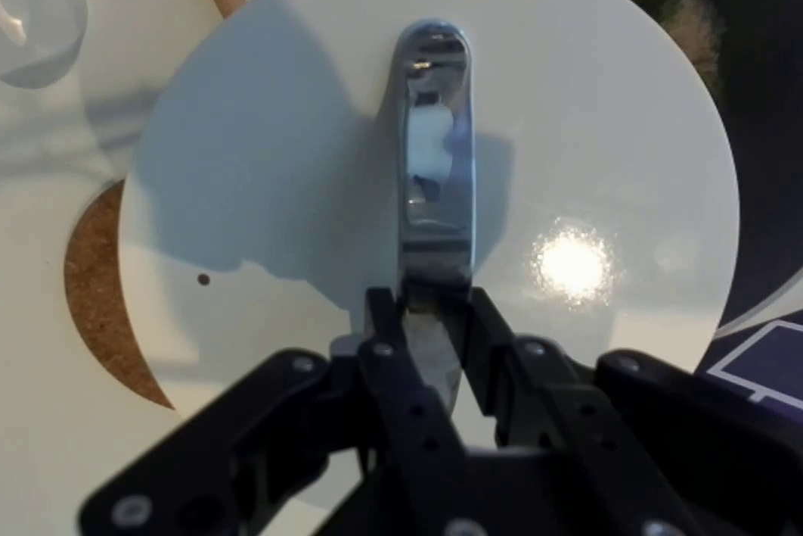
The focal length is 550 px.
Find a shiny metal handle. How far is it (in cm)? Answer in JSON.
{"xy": [438, 175], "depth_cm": 15.5}
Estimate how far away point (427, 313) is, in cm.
16.0
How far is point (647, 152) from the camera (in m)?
0.168
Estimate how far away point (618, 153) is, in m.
0.169
